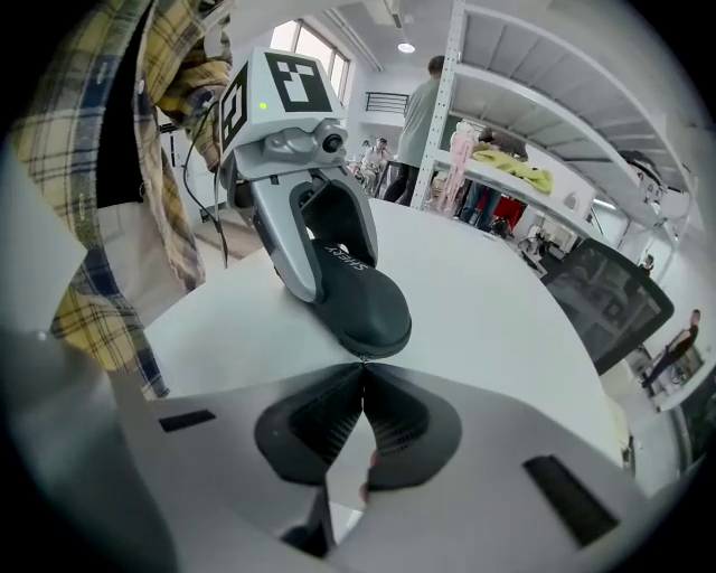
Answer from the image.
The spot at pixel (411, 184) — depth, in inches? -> 54.6 in
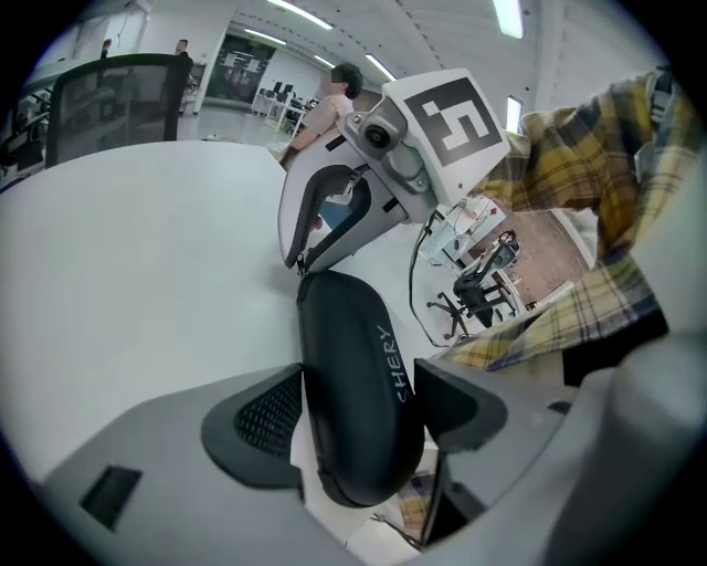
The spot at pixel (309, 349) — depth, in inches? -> 4.1 in
